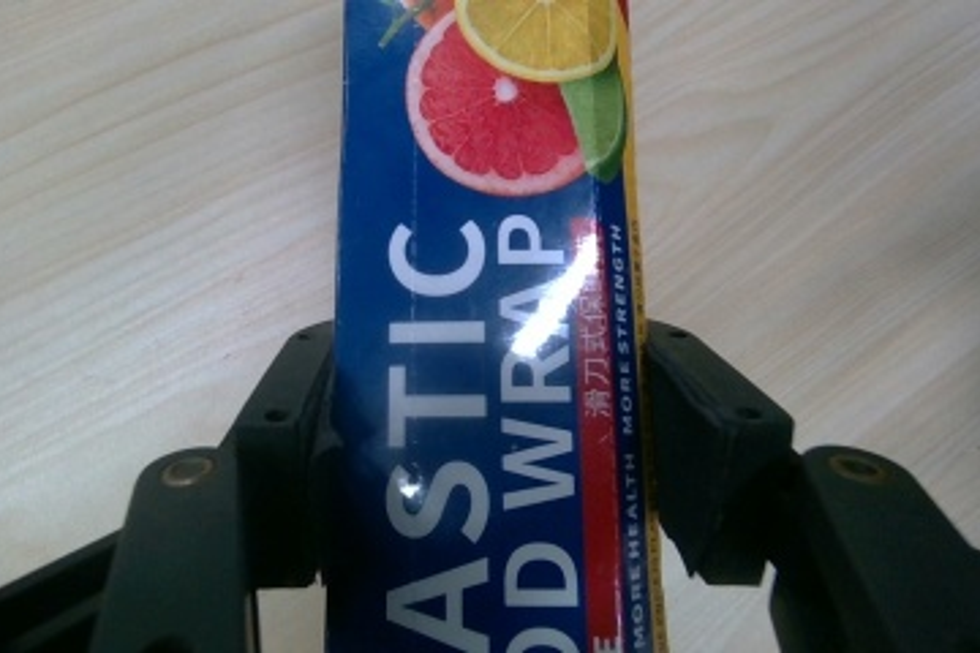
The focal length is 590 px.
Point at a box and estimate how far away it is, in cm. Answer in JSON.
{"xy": [496, 550], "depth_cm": 7.1}
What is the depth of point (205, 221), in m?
0.209
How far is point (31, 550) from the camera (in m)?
0.191
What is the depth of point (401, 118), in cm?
8.4
